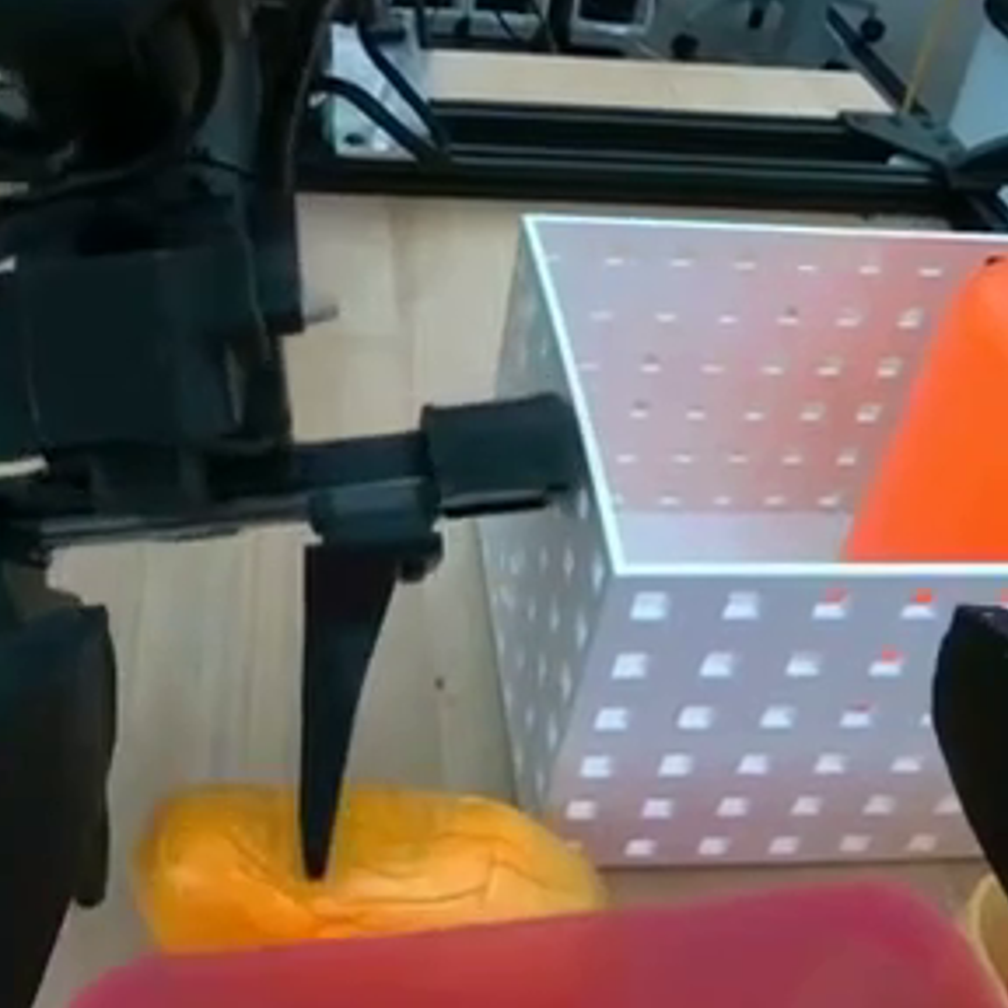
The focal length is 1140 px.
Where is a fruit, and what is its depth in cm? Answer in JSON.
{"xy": [460, 862], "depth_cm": 25.3}
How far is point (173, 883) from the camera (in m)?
0.252
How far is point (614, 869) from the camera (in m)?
0.305
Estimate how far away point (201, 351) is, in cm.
19.2
